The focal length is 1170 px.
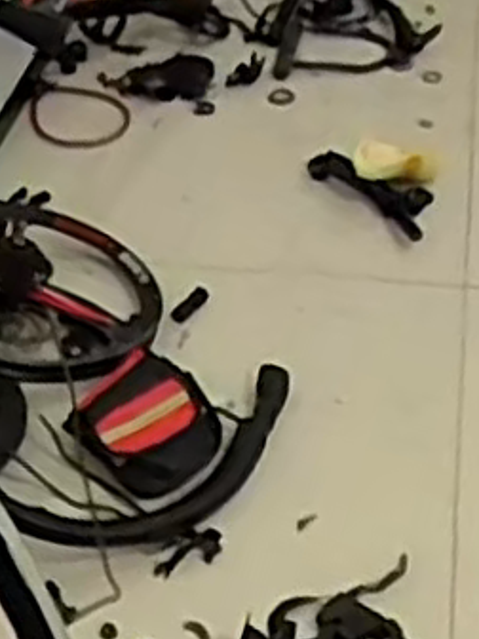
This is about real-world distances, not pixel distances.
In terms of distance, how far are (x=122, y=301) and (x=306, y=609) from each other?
1.952ft

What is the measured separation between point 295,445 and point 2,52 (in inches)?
34.32

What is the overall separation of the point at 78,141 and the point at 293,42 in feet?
1.424

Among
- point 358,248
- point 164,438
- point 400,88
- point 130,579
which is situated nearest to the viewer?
point 130,579

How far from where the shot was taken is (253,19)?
215.9 centimetres

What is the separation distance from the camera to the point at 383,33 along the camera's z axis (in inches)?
84.38

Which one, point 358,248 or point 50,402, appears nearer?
point 50,402

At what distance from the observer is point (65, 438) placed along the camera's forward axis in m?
1.402

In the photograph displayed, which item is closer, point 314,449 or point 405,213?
point 314,449

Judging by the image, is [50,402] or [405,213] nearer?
[50,402]

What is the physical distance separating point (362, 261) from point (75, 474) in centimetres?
54.8

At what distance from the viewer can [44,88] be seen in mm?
2057

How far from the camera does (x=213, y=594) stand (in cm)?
126.5

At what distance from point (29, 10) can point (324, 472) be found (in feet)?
2.871

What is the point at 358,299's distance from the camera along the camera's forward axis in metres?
1.683

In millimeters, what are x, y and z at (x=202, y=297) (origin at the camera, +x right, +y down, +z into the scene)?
(-52, -31, 1629)

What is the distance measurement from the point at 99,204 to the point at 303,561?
2.501 feet

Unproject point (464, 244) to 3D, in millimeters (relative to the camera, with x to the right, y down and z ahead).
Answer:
(307, -104, 1645)

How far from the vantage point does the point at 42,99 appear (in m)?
1.982

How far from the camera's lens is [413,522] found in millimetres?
1359

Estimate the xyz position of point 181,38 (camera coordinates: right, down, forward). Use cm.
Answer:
(-10.5, -51.3, 212.4)

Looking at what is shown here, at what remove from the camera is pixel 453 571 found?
1.291 meters

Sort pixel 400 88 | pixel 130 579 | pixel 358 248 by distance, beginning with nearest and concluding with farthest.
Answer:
pixel 130 579, pixel 358 248, pixel 400 88
